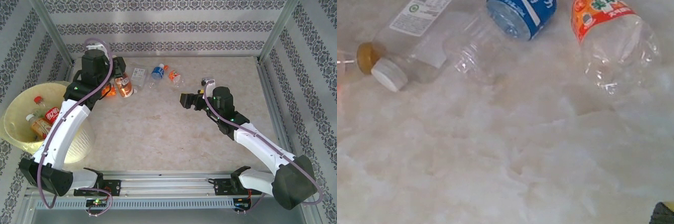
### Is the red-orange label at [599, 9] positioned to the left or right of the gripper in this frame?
right

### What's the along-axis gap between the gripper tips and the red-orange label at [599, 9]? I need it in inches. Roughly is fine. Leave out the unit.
11

